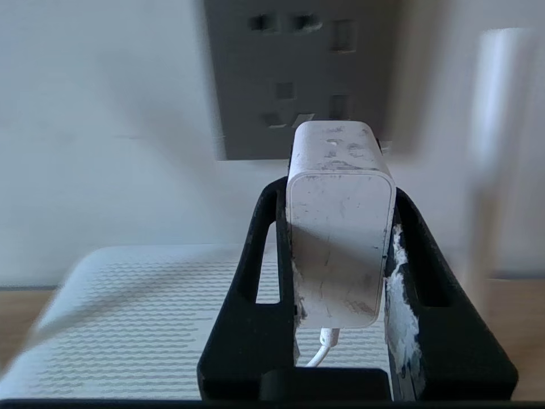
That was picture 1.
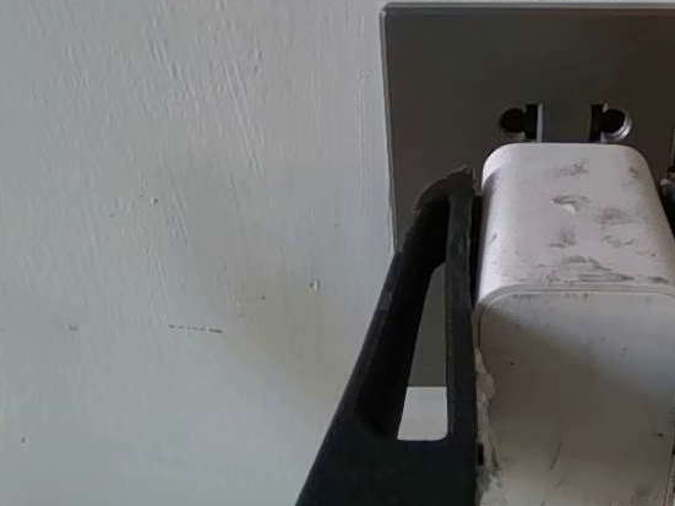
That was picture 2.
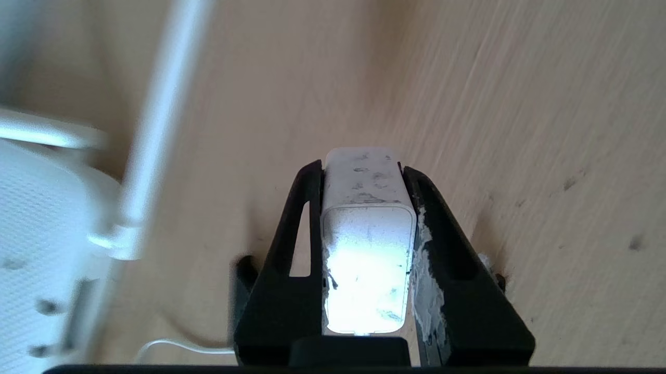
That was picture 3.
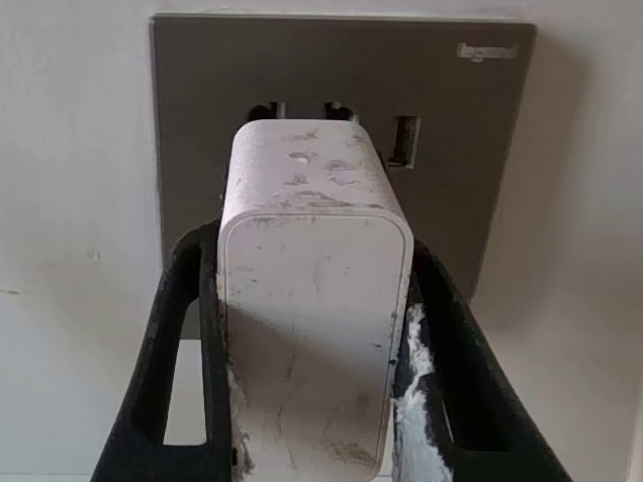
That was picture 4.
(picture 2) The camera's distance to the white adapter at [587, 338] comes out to 0.09 meters.
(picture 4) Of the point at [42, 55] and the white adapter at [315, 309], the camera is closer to the white adapter at [315, 309].
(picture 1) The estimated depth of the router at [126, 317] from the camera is 0.22 meters.
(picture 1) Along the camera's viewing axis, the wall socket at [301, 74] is 0.17 meters out.
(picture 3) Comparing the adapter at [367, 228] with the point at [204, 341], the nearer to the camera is the adapter at [367, 228].
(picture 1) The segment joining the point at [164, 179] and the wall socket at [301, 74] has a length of 0.10 meters.
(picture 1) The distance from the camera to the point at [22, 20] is 0.17 meters.
